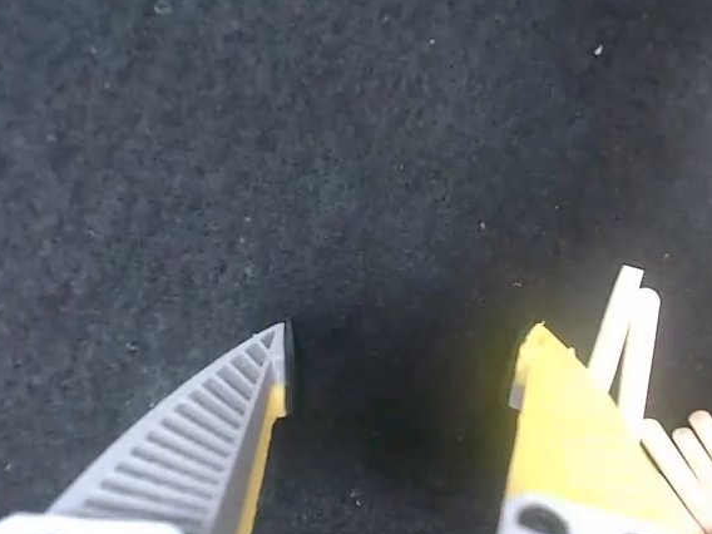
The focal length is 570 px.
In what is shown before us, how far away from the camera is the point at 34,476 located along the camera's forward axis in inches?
5.08

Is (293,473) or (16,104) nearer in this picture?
(16,104)

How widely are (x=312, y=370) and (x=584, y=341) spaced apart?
7.2 centimetres

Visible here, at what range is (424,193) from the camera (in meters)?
0.133

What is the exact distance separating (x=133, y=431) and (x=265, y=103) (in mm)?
70

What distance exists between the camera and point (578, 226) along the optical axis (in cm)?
14.4

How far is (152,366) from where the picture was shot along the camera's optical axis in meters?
0.128

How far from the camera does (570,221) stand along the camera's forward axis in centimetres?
14.3

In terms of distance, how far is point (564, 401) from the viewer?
10.1cm

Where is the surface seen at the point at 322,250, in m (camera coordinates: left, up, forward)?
(0.008, 0.004, 0.131)

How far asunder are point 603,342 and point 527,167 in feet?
0.155

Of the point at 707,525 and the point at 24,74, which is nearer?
the point at 24,74

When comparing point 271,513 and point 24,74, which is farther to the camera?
point 271,513

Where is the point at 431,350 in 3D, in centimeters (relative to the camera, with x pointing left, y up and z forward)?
(-1.9, -2.1, 14.2)

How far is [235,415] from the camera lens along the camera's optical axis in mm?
99

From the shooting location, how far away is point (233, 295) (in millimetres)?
129

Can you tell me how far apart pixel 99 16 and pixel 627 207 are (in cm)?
12.8

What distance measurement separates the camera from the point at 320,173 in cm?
12.7

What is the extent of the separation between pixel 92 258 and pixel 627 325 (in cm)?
12.6

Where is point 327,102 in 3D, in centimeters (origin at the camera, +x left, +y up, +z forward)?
(0.6, 3.6, 12.4)

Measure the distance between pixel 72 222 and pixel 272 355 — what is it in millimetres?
51
